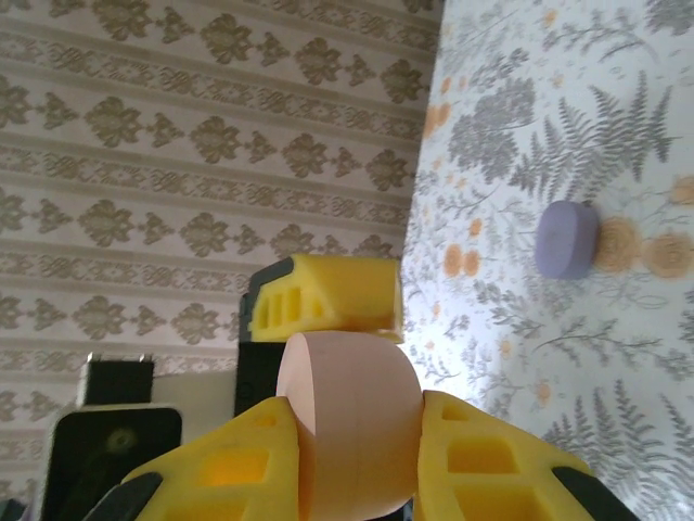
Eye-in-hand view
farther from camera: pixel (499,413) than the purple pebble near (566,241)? Yes
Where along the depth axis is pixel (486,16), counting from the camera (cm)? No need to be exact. Approximately 49 centimetres
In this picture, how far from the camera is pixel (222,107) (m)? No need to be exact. Approximately 0.62 metres
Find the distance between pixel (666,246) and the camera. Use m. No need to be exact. Approximately 0.26 metres
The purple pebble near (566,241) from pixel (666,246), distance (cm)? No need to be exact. Approximately 6 centimetres
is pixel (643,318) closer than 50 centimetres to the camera Yes
